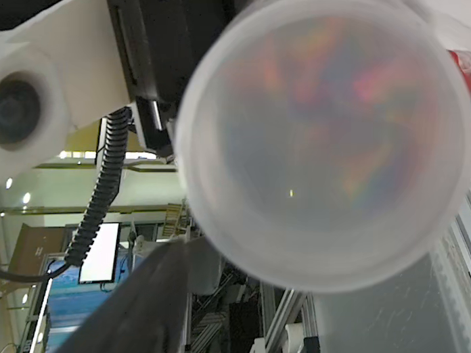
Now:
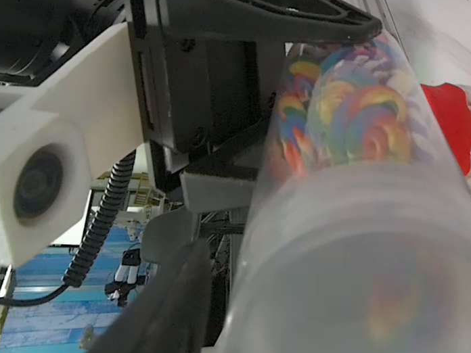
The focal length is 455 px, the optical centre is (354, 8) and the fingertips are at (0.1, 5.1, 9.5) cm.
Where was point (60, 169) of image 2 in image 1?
[37, 102]
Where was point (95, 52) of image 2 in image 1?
[71, 3]
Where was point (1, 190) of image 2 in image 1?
out of view
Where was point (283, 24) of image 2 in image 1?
out of view
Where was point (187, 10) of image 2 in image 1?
out of view
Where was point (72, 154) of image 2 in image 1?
[47, 86]
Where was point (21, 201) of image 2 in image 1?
out of view
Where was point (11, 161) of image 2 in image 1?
out of view
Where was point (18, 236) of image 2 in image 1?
out of view
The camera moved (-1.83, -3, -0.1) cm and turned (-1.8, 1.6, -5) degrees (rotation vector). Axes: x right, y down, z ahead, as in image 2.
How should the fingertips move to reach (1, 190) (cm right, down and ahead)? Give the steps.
Match in image 1: out of view, so can't triangulate
Estimated depth ≈ 12.0 cm
Right of the camera ≈ -9.3 cm
Down from the camera ≈ 4.5 cm
Offset = (right, down, depth) − fingertips = (-9.3, 4.5, 12.0) − (0.1, 5.1, 9.5) = (-9.4, -0.6, 2.5) cm
Between the fingers? no
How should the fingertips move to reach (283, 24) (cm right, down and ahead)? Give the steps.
Match in image 1: out of view, so can't triangulate
Estimated depth ≈ 17.4 cm
Right of the camera = (x − centre x) × depth / focal length = (283 − 354) × 17.4 / 455 = -2.7 cm
Down from the camera = (y − centre y) × depth / focal length = (24 − 8) × 17.4 / 455 = 0.6 cm
Offset = (right, down, depth) − fingertips = (-2.7, 0.6, 17.4) − (0.1, 5.1, 9.5) = (-2.8, -4.5, 7.9) cm
Between the fingers? no
